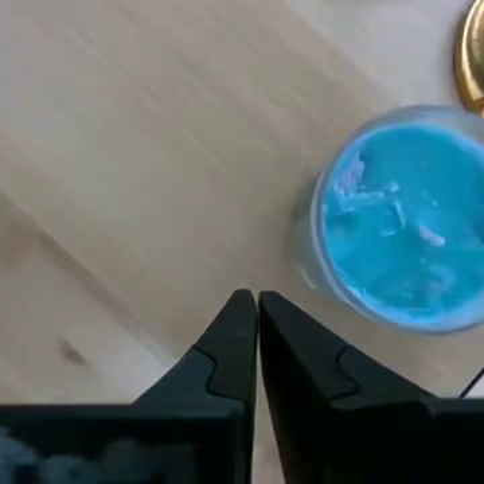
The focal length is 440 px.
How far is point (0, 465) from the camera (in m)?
0.03
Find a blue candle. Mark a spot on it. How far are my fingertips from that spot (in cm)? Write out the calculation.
Where the fingertips would meet: at (266, 314), depth ≈ 10.9 cm
Blue candle: at (424, 227), depth ≈ 10.7 cm
Ahead = object depth − fingertip depth = 10.7 − 10.9 = -0.2 cm
Right of the fingertips ≈ 3.9 cm
Down from the fingertips ≈ -2.1 cm
Distance = √(ahead² + right² + down²) = √((-0.2)² + 3.9² + (-2.1)²) = 4.4 cm
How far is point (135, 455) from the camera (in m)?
0.03
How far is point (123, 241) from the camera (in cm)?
14.0
